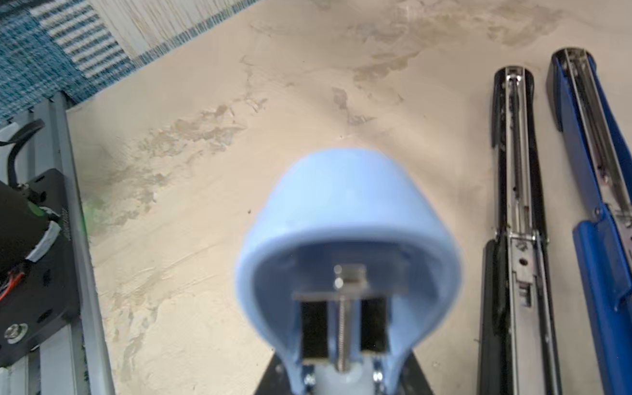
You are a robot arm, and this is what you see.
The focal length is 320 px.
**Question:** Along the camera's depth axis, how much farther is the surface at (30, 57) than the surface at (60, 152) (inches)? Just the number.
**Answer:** 2.8

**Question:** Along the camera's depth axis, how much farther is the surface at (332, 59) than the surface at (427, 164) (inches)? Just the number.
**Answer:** 4.9

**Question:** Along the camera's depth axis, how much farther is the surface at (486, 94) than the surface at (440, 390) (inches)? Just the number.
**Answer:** 3.9

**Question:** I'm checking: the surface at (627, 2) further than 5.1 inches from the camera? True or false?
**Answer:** True

